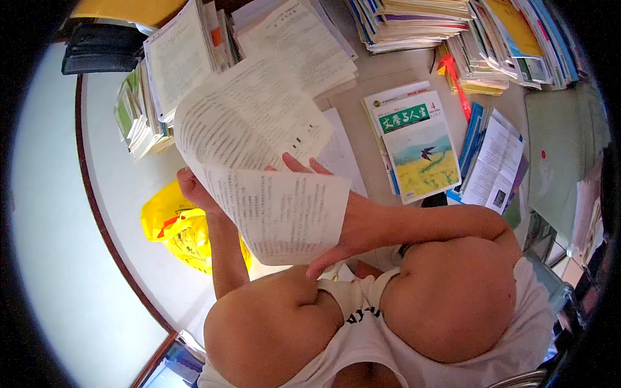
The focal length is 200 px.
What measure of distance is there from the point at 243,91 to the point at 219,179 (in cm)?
19.4

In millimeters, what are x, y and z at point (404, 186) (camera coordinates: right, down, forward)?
(235, -17, 478)

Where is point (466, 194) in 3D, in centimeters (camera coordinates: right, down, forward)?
(46.3, 0.4, 47.6)

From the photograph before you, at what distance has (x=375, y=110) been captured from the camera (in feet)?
1.423

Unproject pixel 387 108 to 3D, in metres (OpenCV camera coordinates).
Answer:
(0.177, -0.205, 0.427)

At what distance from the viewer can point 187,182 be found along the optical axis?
256 mm

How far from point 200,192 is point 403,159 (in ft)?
1.477

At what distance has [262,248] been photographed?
0.869ft

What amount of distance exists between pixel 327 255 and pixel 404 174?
0.327m

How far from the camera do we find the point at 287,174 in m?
0.206

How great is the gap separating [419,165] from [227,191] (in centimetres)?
45.1

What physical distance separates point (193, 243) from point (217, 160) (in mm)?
543

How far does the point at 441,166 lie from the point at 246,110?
0.479 m

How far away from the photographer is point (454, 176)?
0.441 metres

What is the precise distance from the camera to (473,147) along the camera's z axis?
1.470ft

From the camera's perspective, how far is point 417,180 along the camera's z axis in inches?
18.42

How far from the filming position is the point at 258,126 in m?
0.327

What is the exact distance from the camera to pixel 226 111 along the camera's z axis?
0.243 metres
